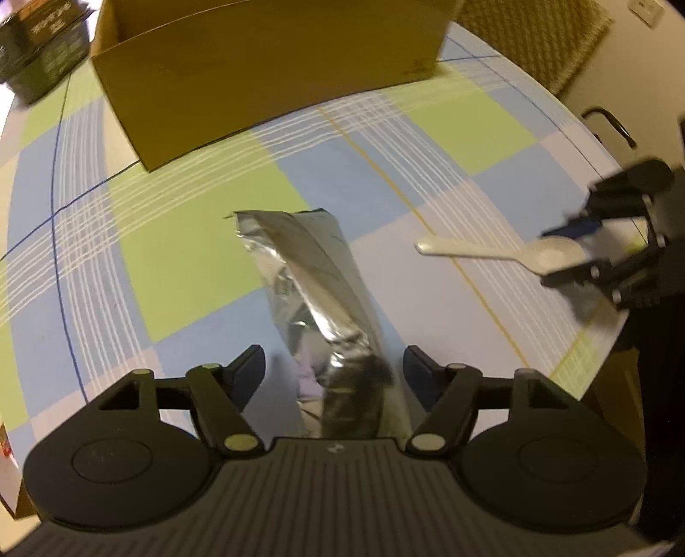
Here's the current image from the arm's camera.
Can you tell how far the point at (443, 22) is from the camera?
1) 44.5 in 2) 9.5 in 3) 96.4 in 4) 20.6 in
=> 2
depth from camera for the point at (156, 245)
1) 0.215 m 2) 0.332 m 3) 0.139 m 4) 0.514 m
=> 1
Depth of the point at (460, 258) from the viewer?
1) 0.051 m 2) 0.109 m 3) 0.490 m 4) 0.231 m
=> 4
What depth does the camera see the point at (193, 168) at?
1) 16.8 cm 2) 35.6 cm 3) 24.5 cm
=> 3
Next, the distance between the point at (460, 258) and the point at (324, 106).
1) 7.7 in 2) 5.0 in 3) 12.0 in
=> 1
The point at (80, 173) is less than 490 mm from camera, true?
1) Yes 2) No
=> 1
